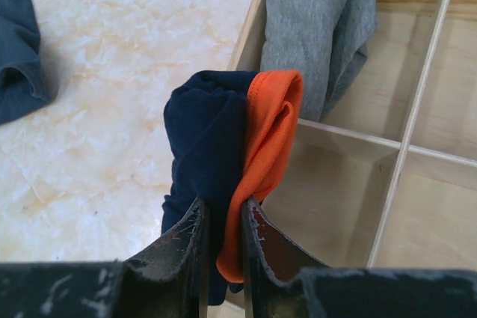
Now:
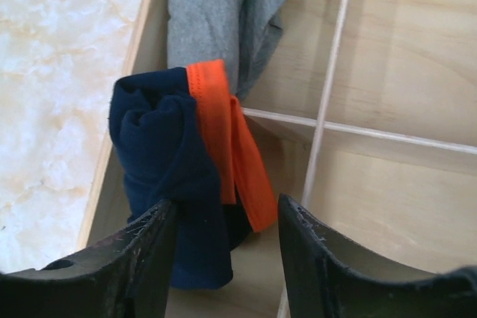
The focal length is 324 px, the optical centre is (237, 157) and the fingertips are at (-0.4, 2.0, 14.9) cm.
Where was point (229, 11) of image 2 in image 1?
[325, 39]
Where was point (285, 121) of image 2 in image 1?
[364, 140]
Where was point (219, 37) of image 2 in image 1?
[313, 62]
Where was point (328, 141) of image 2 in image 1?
[407, 164]
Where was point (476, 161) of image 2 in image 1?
out of view
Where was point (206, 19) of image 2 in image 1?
[302, 44]
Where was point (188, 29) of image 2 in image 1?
[283, 52]
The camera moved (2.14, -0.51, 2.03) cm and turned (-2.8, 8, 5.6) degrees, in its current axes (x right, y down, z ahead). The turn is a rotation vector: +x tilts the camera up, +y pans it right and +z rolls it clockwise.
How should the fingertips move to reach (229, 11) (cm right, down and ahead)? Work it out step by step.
Match in image 1: (325, 39)
Lens distortion: small
Corrected for the turn = (325, 39) rotated by (2.8, -8, -5.6) degrees = (267, 18)
Disparity in x = 267 - 229 = 38 px
Pixels from centre = 267 - 237 = 30 px
Depth = (focal length * move right - pixels from centre * move ahead) / disparity = (324 * 2.14 - 30 * 2.03) / 38 = (693.36 - 60.9) / 38 = 632.46 / 38 = 16.6 cm
Right of the camera = (x - centre x) * depth / focal length = (229 - 237) * 16.6 / 324 = -0.4 cm
Down from the camera = (y - centre y) * depth / focal length = (11 - 157) * 16.6 / 324 = -7.5 cm
From the fingertips = (right, down, depth) - fingertips = (-0.4, -7.5, 16.6) - (-0.4, 2.0, 14.9) = (0.0, -9.5, 1.7) cm
Between the fingers? no
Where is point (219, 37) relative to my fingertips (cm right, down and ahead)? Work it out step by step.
Match in image 1: (313, 62)
Lens distortion: small
Corrected for the turn = (313, 62) rotated by (2.8, -8, -5.6) degrees = (257, 42)
Disparity in x = 257 - 219 = 38 px
Pixels from centre = 257 - 237 = 20 px
Depth = (focal length * move right - pixels from centre * move ahead) / disparity = (324 * 2.14 - 20 * 2.03) / 38 = (693.36 - 40.6) / 38 = 652.76 / 38 = 17.2 cm
Right of the camera = (x - centre x) * depth / focal length = (219 - 237) * 17.2 / 324 = -1.0 cm
Down from the camera = (y - centre y) * depth / focal length = (37 - 157) * 17.2 / 324 = -6.4 cm
From the fingertips = (right, down, depth) - fingertips = (-1.0, -6.4, 17.2) - (-0.4, 2.0, 14.9) = (-0.6, -8.4, 2.3) cm
Between the fingers? no
